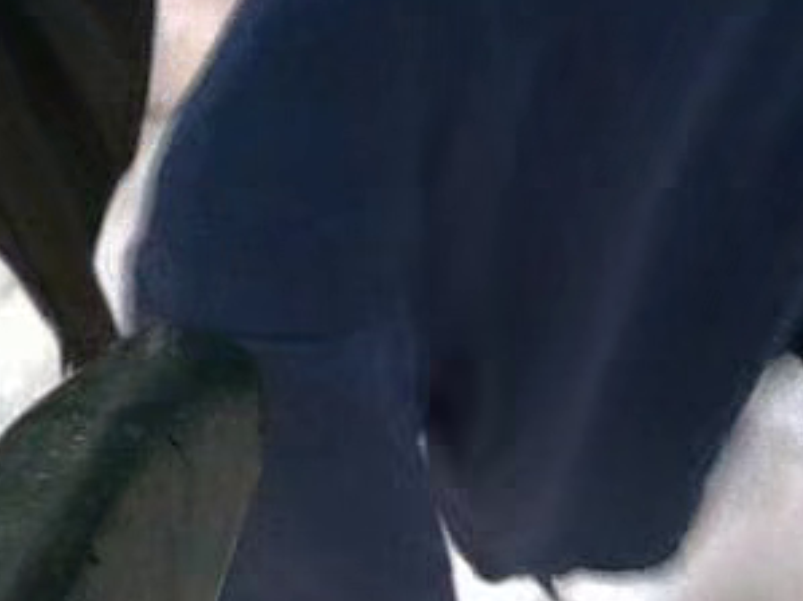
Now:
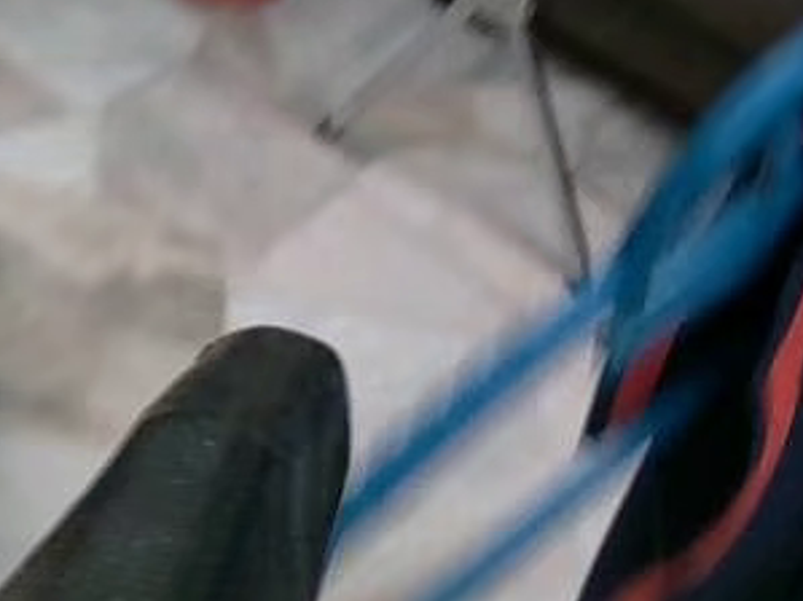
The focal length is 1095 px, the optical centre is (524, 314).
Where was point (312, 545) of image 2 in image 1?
on the gripper
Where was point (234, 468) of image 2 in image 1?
on the gripper
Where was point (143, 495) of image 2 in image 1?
on the gripper
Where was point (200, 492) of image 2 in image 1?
on the gripper
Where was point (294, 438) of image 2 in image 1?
on the gripper
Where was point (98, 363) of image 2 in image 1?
hidden
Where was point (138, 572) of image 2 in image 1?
on the gripper
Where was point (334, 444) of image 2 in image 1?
on the gripper
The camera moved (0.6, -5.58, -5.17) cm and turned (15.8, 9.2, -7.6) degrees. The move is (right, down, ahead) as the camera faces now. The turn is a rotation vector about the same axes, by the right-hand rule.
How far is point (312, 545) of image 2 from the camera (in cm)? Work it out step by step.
Same point in image 1: it moves with the camera, so can't triangulate
Estimated depth ≈ 8.2 cm
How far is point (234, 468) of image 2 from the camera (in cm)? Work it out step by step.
Same point in image 1: it moves with the camera, so can't triangulate
Estimated depth ≈ 7.2 cm
